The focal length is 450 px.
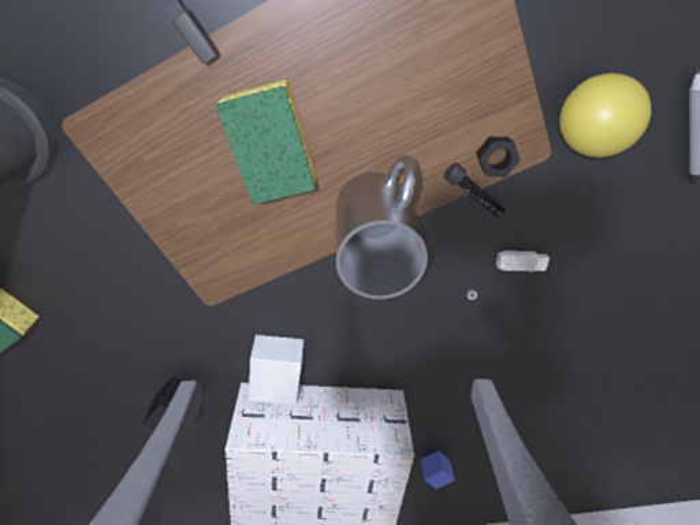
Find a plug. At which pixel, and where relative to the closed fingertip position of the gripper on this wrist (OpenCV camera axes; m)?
(192,30), offset (-0.119, -0.211, 0.231)

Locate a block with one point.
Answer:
(275, 369)

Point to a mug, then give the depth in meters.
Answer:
(379, 246), 0.443 meters

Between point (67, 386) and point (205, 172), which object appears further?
point (67, 386)

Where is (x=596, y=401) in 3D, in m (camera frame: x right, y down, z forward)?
(0.330, 0.185, 0.601)

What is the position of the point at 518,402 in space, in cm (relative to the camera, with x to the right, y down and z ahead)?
(22.5, 18.6, 59.8)

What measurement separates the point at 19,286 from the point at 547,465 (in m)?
0.73

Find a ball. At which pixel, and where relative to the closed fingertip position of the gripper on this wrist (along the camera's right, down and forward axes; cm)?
(604, 115), offset (19.9, -14.5, 23.0)

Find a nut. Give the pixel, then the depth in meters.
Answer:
(505, 163), 0.417 meters

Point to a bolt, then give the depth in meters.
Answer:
[473,189], 0.423 meters

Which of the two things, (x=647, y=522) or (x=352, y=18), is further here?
(x=647, y=522)

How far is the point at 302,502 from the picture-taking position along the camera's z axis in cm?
53.7

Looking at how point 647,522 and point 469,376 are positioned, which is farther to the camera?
point 647,522

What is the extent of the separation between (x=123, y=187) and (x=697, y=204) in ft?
1.86

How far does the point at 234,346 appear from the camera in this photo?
1.752 ft

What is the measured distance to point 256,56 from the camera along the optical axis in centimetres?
37.3

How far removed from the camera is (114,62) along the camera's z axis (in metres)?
0.37

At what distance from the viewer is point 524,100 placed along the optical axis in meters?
0.40

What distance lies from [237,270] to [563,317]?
37.7cm

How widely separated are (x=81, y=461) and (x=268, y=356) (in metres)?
0.36

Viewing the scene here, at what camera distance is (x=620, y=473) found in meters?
0.69

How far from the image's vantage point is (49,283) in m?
0.48

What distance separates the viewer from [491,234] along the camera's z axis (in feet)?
1.53
